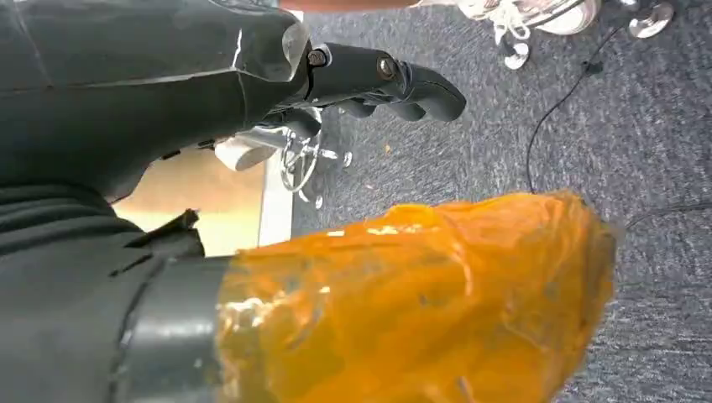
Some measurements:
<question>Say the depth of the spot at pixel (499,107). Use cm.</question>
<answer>58.0 cm</answer>
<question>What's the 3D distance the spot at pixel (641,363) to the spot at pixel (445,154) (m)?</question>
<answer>0.407 m</answer>
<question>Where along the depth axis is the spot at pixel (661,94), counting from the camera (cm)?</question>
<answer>41.5 cm</answer>
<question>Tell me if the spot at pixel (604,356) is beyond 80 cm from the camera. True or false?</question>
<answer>false</answer>
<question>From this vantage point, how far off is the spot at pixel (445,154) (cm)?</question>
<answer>65.6 cm</answer>
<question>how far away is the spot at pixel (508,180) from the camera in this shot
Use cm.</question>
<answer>55.1 cm</answer>
